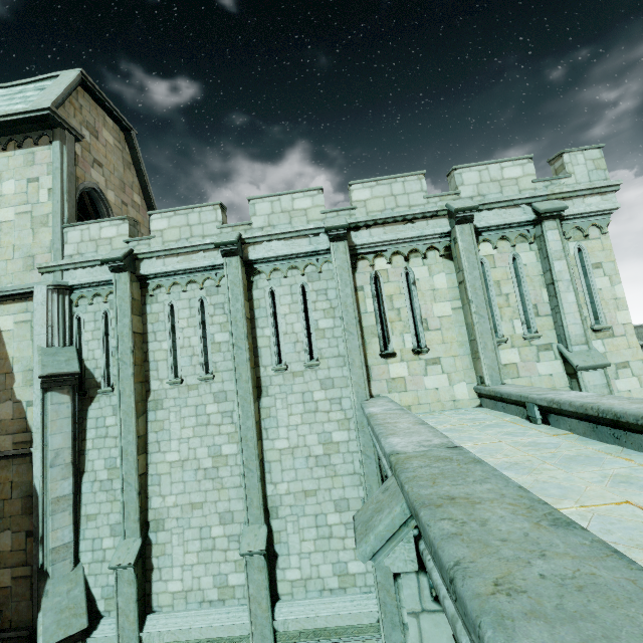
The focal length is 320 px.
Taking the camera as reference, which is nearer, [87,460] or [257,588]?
[257,588]

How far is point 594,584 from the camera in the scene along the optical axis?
1355 mm

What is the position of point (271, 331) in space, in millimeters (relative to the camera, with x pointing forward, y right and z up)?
(9742, -1507, -289)

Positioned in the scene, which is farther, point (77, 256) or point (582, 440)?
point (77, 256)

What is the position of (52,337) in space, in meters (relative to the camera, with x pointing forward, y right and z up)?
(9.75, -8.15, -0.47)

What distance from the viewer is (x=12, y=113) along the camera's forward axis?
33.6ft

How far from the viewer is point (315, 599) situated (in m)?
8.23

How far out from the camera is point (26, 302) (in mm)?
10133

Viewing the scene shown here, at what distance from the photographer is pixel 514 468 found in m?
4.27

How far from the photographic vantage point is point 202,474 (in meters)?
9.13

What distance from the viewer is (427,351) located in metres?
9.33

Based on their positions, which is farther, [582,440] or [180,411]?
[180,411]

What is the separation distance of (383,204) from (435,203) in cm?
157

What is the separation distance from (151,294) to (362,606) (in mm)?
10345

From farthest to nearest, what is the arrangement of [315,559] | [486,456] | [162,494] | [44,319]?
1. [44,319]
2. [162,494]
3. [315,559]
4. [486,456]

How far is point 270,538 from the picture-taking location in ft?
28.5

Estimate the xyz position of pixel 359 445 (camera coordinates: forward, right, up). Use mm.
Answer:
(8609, 1009, -3323)

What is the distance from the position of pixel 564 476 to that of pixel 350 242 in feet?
24.7

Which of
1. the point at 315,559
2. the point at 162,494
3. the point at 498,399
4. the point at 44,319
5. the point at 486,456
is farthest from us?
the point at 44,319

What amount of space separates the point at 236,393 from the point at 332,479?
3.56 m

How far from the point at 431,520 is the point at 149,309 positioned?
10.2 m

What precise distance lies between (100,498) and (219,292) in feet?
22.2

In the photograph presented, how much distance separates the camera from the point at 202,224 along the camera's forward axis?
10125 millimetres
